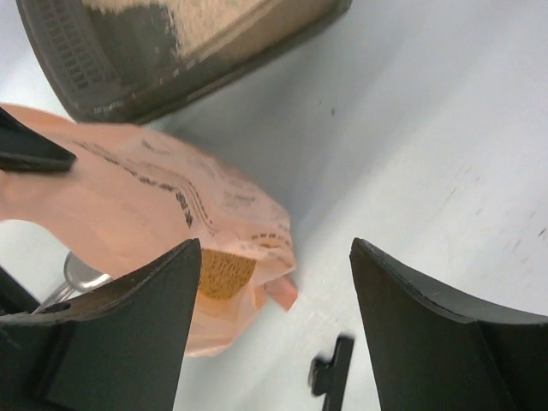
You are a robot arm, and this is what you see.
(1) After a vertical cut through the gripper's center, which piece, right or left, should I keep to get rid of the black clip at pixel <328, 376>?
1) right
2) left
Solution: 2
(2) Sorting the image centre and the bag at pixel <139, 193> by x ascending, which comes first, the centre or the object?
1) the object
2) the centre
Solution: 1
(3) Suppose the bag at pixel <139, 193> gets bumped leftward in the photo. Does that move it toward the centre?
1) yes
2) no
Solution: 2
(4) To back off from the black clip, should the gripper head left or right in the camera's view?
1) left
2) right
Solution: 1
